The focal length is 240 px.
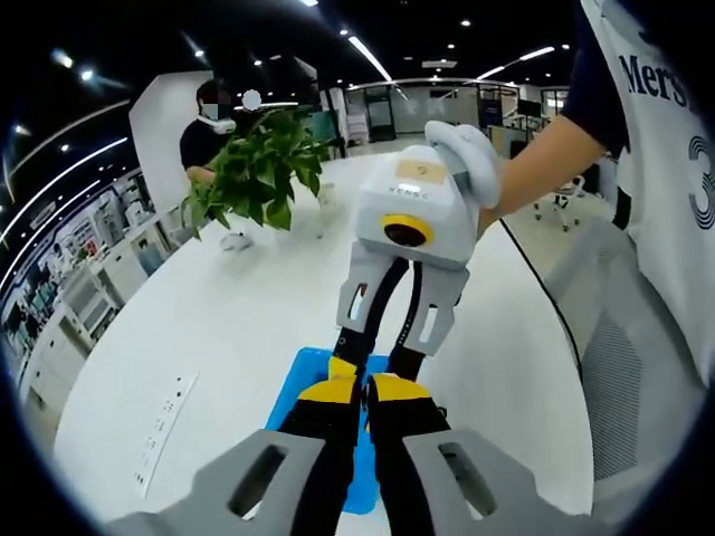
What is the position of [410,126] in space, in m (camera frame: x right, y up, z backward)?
(1.260, 3.728, -5.275)

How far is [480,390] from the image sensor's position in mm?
231

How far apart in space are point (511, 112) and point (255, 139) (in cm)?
647.1

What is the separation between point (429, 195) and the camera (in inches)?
4.04

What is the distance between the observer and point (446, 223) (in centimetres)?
10.6

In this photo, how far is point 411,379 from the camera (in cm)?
14.4

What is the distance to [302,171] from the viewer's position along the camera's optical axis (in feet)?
1.622

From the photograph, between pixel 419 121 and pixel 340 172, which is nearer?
pixel 340 172

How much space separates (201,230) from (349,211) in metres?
0.736

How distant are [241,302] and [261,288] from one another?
0.173 ft

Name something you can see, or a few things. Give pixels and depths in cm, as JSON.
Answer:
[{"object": "potted plant", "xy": [251, 168], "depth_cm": 42.3}]

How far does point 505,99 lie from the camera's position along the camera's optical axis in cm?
397.9

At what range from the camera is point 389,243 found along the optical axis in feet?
0.486

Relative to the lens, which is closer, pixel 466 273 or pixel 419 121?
pixel 466 273

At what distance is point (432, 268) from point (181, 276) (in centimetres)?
76.0

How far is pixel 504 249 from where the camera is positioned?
44.0cm

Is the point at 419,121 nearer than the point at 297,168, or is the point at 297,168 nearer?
the point at 297,168

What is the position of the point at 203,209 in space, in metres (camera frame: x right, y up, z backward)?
(-0.362, 0.137, -0.439)
